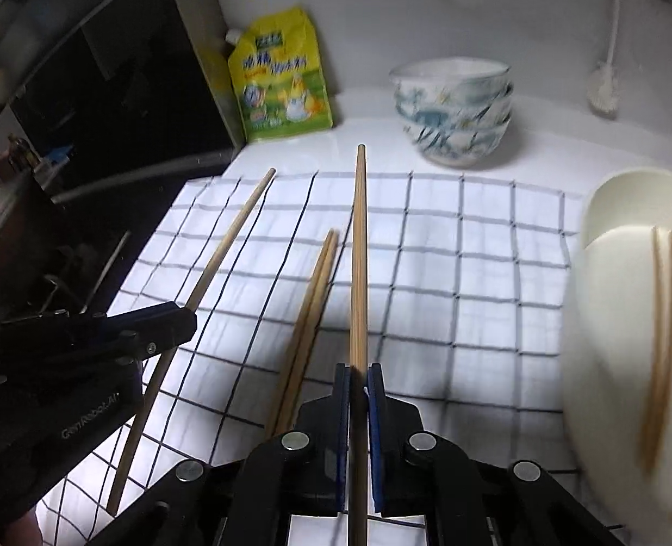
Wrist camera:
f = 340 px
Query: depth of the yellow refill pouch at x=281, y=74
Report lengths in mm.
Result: 374
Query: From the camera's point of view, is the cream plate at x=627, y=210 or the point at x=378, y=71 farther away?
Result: point at x=378, y=71
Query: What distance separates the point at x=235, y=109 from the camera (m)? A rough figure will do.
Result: 0.41
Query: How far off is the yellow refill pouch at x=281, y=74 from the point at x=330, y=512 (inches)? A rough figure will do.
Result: 18
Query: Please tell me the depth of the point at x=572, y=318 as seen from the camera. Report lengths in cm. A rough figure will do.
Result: 14
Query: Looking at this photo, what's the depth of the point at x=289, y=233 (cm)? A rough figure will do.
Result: 30
